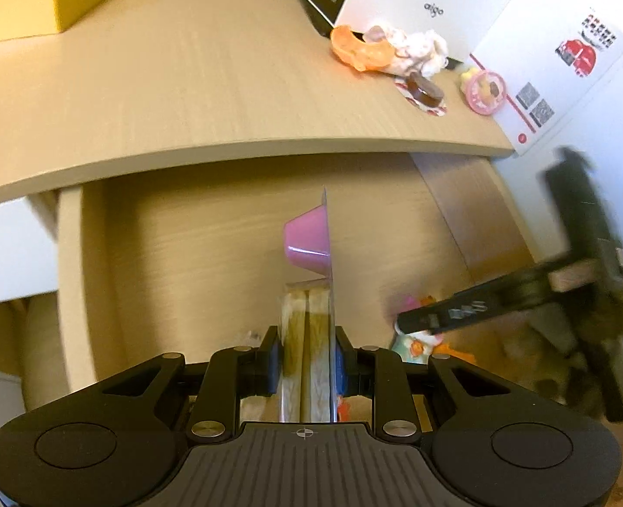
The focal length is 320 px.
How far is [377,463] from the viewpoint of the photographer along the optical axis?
2.03 inches

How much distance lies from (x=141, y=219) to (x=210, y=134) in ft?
0.466

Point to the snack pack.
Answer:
[308, 317]

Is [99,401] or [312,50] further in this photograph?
[312,50]

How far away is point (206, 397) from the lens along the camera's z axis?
72 millimetres

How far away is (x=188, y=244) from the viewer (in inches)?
12.31

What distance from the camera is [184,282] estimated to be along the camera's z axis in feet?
0.969

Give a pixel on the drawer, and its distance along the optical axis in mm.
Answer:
(198,247), 315 mm

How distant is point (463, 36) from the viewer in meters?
0.273

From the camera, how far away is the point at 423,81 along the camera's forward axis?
0.299m

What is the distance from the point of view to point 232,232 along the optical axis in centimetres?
33.3

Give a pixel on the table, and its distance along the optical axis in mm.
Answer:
[172, 82], 230 mm

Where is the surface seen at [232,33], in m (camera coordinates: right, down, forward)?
(-0.081, -0.232, 0.285)

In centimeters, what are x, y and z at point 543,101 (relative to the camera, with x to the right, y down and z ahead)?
(26.6, -17.5, 27.7)

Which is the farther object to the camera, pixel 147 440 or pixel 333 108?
pixel 333 108

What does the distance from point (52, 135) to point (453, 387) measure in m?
0.280

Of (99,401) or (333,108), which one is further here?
(333,108)

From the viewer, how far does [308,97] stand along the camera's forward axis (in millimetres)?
265

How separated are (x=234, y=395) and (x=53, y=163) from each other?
0.210 metres

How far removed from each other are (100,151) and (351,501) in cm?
23.5
